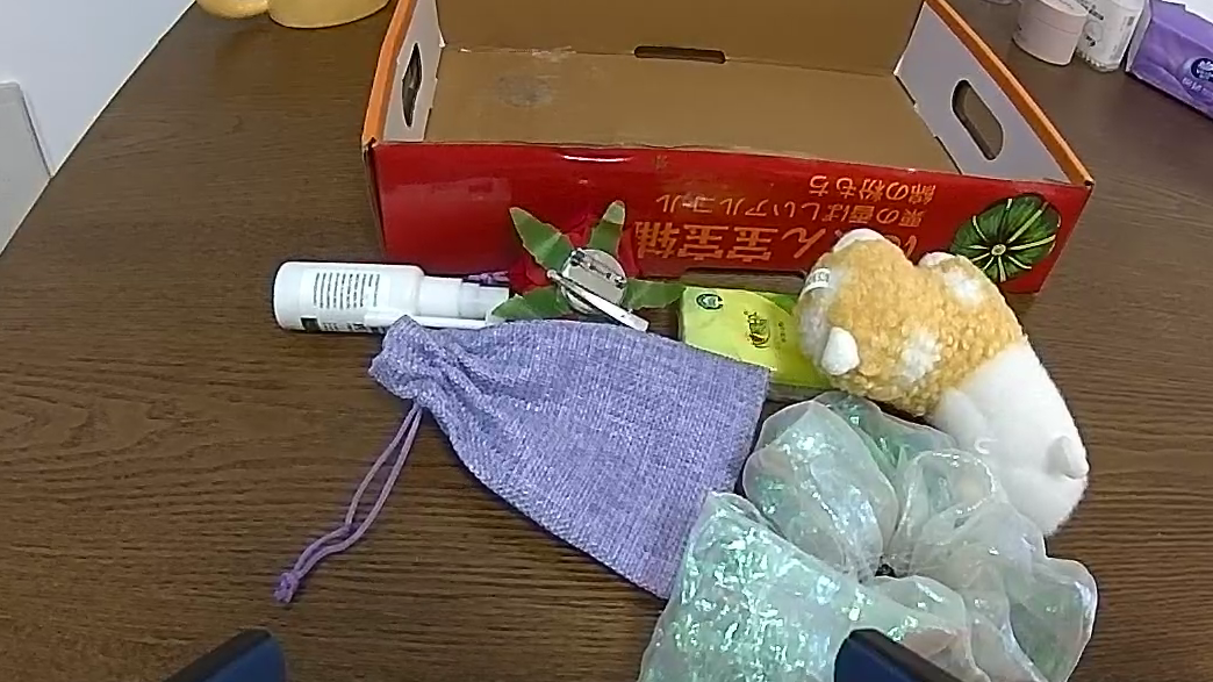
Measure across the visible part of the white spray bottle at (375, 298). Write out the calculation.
Actual span ≈ 9.7 cm
Endpoints: (271, 295), (505, 303)
Span in pixels = √((505 − 271)² + (303 − 295)²) = 234 px
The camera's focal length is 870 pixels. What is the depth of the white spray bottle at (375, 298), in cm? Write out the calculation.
Distance = focal length × actual span / span in pixels = 870 × 9.7 / 234 = 36.1 cm
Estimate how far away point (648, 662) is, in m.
0.250
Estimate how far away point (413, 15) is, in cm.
42.2
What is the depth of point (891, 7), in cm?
49.4
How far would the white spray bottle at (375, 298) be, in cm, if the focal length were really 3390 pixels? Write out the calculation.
Distance = focal length × actual span / span in pixels = 3390 × 9.7 / 234 = 140.5 cm
